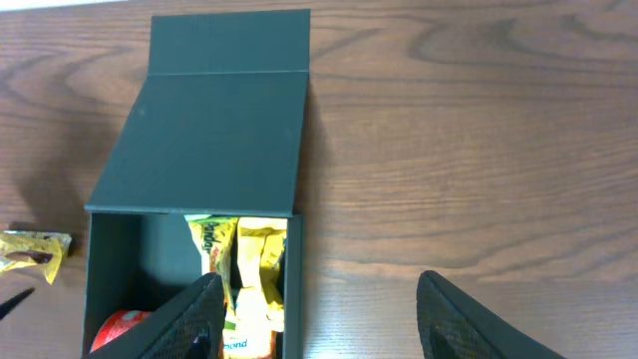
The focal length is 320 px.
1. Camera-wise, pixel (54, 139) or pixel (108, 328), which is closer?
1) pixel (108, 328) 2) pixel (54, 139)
1) pixel (108, 328)
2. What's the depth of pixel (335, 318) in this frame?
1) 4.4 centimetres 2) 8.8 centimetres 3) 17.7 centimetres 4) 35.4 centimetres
4) 35.4 centimetres
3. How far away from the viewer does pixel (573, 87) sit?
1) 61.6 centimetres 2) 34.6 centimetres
2) 34.6 centimetres
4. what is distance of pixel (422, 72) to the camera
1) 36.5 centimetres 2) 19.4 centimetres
1) 36.5 centimetres
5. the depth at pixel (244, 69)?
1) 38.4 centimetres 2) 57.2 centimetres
1) 38.4 centimetres
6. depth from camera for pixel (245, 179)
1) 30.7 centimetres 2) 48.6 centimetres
1) 30.7 centimetres
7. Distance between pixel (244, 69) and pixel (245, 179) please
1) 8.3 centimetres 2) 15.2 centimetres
2) 15.2 centimetres
